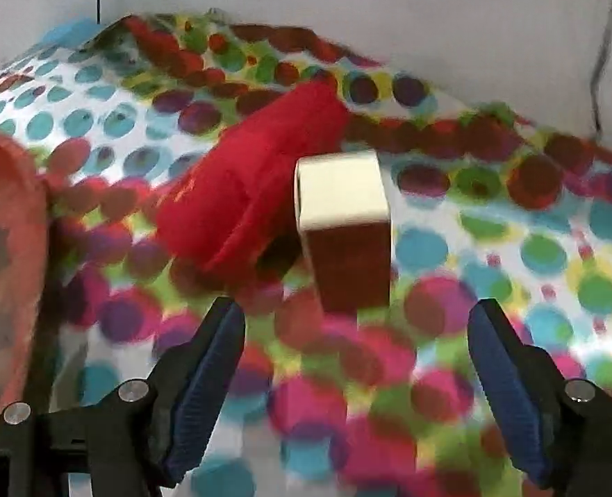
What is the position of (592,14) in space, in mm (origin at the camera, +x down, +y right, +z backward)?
(-115, 142, -154)

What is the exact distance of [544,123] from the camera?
0.22 m

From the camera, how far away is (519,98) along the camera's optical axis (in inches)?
8.48

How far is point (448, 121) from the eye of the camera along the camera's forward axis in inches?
9.02

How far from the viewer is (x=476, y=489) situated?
0.13 m

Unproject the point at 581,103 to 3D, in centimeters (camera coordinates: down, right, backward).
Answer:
(-7.9, 15.5, -19.5)

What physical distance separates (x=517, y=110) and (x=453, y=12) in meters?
0.07

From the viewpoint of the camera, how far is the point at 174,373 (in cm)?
8.7

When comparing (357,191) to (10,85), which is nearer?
(357,191)

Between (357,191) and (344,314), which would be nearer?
(357,191)

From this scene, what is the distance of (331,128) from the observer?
184 millimetres

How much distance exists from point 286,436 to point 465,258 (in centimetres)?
11.0

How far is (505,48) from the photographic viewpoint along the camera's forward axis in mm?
197

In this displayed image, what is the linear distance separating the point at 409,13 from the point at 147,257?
19.4 cm

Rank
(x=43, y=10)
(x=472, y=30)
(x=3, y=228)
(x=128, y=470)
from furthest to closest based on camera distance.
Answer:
1. (x=43, y=10)
2. (x=3, y=228)
3. (x=472, y=30)
4. (x=128, y=470)

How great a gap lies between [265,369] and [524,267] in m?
0.12

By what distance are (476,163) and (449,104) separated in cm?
4.1

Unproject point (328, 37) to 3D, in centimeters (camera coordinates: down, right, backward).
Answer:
(-13.4, 1.2, -25.0)

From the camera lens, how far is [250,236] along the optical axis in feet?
0.54

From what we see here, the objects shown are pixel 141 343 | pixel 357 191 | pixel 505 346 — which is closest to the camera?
pixel 505 346

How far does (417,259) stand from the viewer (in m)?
0.19

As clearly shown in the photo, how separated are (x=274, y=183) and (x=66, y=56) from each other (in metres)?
0.28

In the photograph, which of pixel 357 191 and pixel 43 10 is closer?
pixel 357 191
